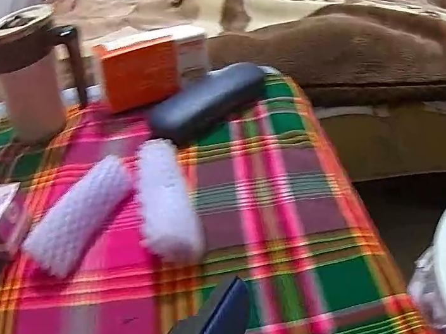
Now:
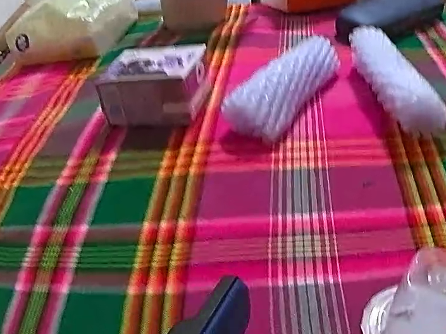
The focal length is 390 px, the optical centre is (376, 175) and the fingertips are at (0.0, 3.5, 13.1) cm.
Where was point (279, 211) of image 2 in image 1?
out of view
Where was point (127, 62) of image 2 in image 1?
out of view
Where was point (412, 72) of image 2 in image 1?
[177, 194]
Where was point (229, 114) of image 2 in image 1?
[28, 257]
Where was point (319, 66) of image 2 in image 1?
[106, 192]
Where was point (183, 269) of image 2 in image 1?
out of view
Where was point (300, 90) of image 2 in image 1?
[85, 223]
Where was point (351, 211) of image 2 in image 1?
out of view
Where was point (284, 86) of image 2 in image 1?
[68, 224]
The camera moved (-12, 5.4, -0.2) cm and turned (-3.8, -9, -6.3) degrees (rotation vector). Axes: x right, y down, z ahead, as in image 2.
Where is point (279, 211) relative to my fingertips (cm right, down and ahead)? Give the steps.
Same point in image 1: out of view, so can't triangulate
Depth by eye ≈ 19.3 cm
Right of the camera = (x - centre x) · depth / focal length = (279 - 376) · 19.3 / 390 = -4.8 cm
Down from the camera = (y - centre y) · depth / focal length = (211 - 175) · 19.3 / 390 = 1.8 cm
Offset = (right, down, depth) - fingertips = (-4.8, 1.8, 19.3) - (0.0, 3.5, 13.1) = (-4.8, -1.7, 6.2) cm
Would closing now pinch that exact spot? no
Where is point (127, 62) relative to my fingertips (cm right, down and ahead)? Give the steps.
Same point in image 1: out of view, so can't triangulate
Depth by eye ≈ 22.1 cm
Right of the camera ≈ -17.2 cm
Down from the camera ≈ -7.8 cm
Offset = (right, down, depth) - fingertips = (-17.2, -7.8, 22.1) - (0.0, 3.5, 13.1) = (-17.2, -11.3, 9.0) cm
Would closing now pinch that exact spot? no
